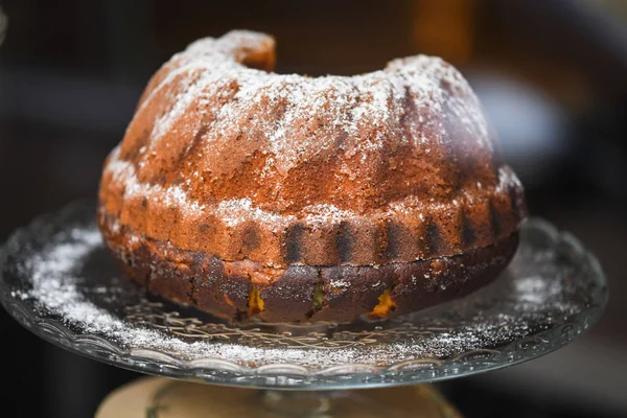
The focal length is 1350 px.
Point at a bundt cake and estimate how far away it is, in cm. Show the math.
Pixel: (308, 188)
Opposite edges: (101, 179), (521, 198)
Apparent size = sqrt((521 - 101)**2 + (198 - 179)**2) = 420 px
Physical size ~ 23.5 cm
Distance from the camera = focal length * physical size / apparent size = 1350 * 23.5 / 420 = 75.5 cm
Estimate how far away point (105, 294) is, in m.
0.803
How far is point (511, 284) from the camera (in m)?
0.847
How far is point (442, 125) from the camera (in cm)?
77.3
